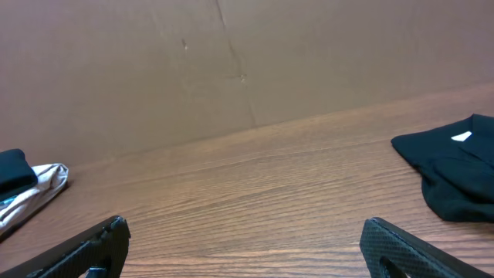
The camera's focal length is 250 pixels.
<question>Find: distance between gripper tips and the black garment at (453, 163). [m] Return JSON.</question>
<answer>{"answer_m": 0.353}</answer>
